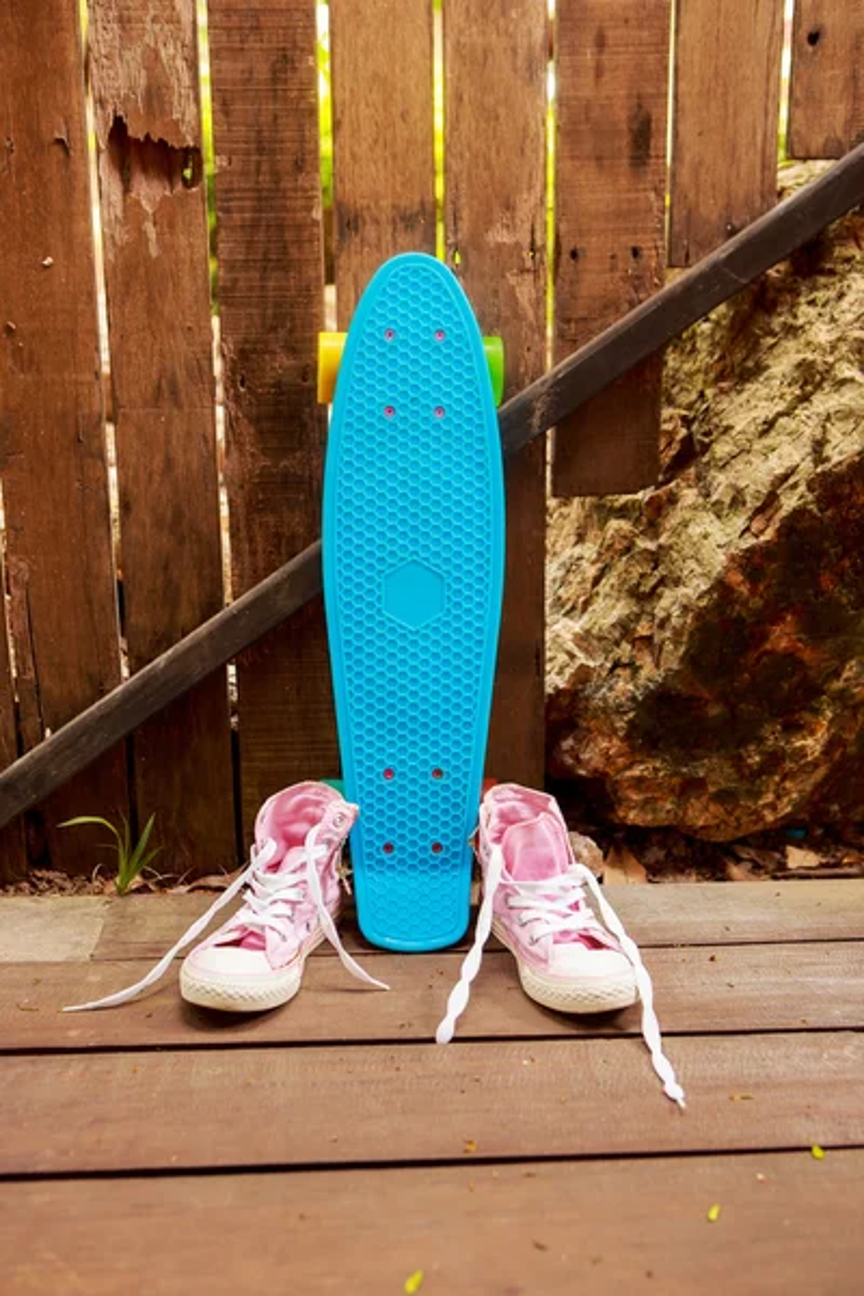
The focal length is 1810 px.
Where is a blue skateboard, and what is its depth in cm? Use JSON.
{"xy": [411, 590], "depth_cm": 144.3}
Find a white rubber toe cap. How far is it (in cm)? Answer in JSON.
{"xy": [236, 979], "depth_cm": 130.1}
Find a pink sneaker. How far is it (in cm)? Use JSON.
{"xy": [268, 910], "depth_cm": 136.3}
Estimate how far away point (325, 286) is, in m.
1.525
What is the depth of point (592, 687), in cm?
160.5
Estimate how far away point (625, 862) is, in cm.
163.8
